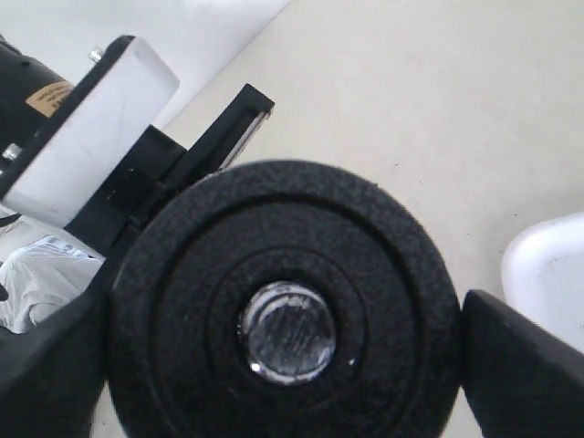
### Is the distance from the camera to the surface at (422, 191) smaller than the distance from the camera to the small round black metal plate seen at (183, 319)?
No.

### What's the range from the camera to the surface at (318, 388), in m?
0.073

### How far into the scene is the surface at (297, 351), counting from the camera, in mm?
88

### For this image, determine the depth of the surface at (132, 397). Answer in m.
0.094

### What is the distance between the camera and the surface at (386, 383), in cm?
9.7

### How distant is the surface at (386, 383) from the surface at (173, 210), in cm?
5.9

